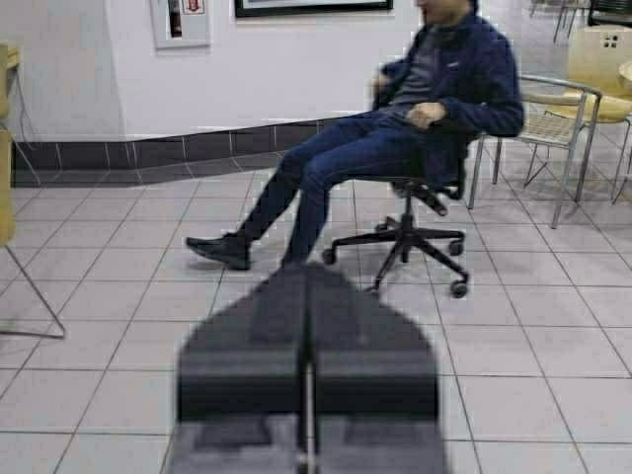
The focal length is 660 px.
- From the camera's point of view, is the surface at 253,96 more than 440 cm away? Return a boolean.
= false
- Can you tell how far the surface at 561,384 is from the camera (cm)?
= 195.7
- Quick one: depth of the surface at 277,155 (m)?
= 3.614
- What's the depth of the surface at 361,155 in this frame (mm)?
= 2152
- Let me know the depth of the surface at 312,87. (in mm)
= 3556
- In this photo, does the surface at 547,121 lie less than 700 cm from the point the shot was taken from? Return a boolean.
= true
